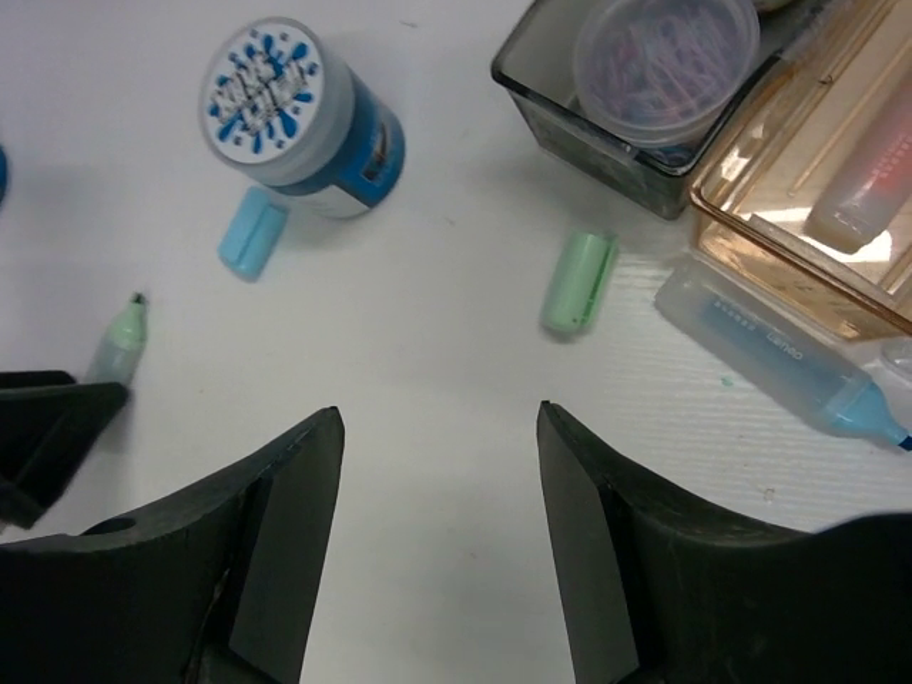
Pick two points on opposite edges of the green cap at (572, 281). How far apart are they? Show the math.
True size ≈ 2.2 cm
Edge pixels: (552, 275), (603, 292)
Apparent size = √((603 - 552)² + (292 - 275)²) = 54 px
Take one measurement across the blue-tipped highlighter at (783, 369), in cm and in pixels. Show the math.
True size ≈ 2.7 cm
Edge pixels: (767, 393), (808, 335)
Apparent size = √((808 - 767)² + (393 - 335)²) = 71 px
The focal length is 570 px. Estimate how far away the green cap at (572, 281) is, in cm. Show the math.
Distance from the camera = focal length · true size / apparent size = 570 · 2.2 / 54 = 23.2 cm
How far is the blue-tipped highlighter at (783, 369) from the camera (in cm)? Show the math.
Distance from the camera = focal length · true size / apparent size = 570 · 2.7 / 71 = 21.7 cm
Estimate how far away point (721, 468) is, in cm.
21.8
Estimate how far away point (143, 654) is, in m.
0.060
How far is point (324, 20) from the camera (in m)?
0.301
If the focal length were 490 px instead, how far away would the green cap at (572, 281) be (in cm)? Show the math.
Distance from the camera = focal length · true size / apparent size = 490 · 2.2 / 54 = 20.0 cm
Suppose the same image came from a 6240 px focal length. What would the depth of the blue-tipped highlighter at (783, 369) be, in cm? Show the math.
Distance from the camera = focal length · true size / apparent size = 6240 · 2.7 / 71 = 237.3 cm
